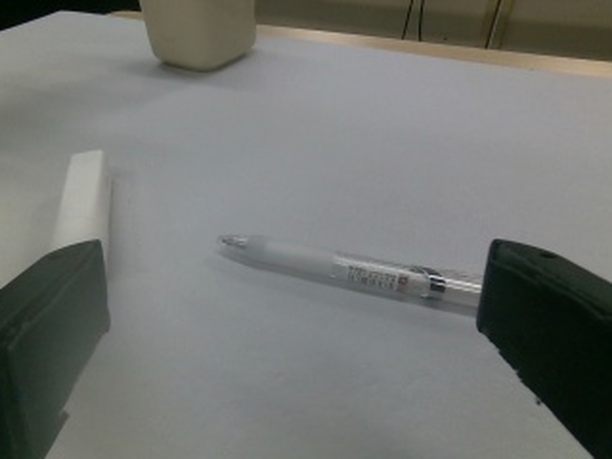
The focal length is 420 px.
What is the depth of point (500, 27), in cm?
125.3
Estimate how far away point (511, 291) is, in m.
0.082
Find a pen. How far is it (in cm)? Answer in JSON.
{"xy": [398, 282], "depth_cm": 16.3}
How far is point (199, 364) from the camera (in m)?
0.149
